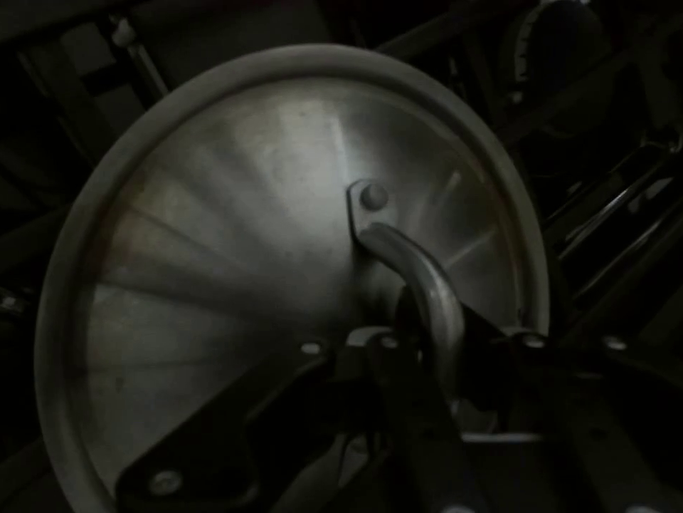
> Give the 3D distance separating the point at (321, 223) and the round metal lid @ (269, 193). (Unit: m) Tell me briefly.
Roughly 0.019m.
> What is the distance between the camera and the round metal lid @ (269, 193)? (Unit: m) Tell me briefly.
Roughly 0.159m from the viewpoint.
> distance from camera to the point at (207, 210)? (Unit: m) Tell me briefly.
I'd say 0.151m.
